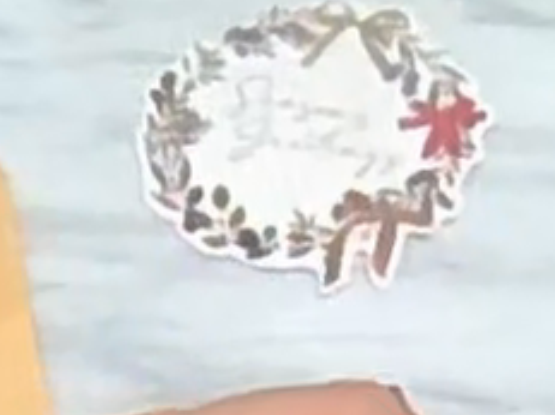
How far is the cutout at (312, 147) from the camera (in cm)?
34.7
